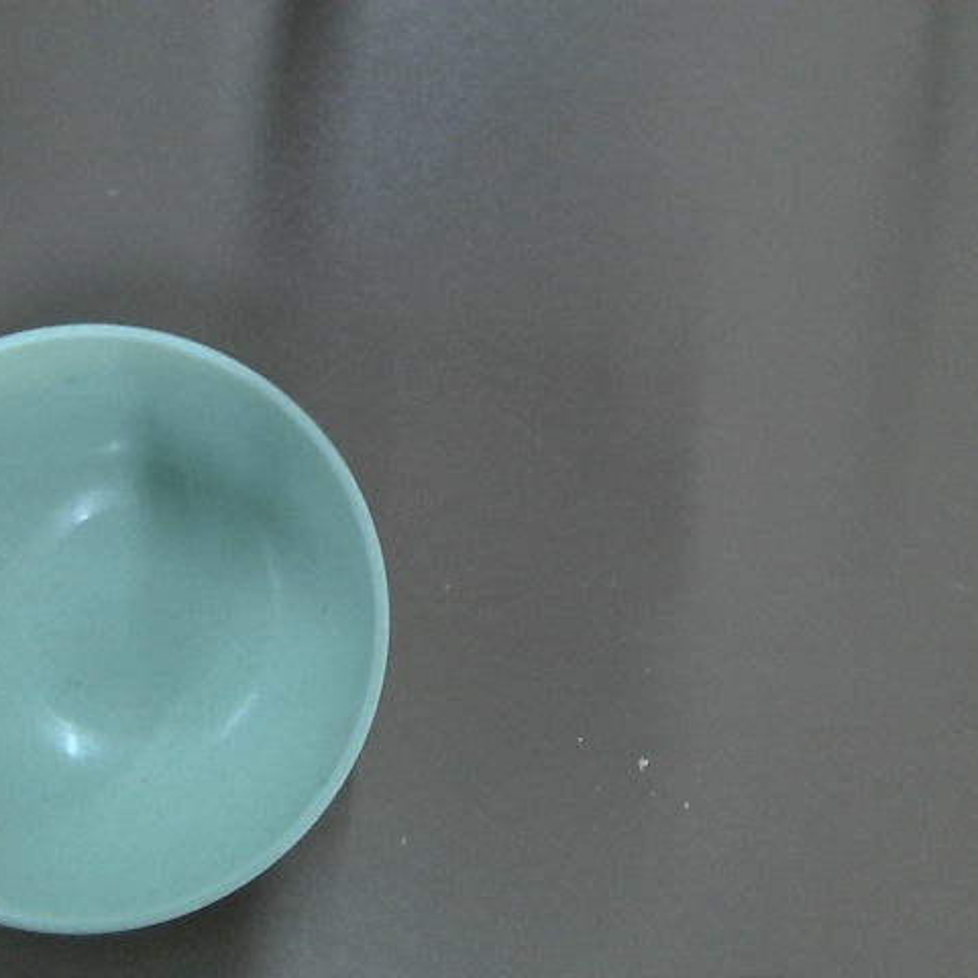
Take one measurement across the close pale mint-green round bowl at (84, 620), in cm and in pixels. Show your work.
True size: about 13.6 cm
Edge pixels: (83, 327), (83, 932)
Apparent size = 932 - 327 = 605 px
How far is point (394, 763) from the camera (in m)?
0.27
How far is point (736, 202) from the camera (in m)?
0.29
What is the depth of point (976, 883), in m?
0.28
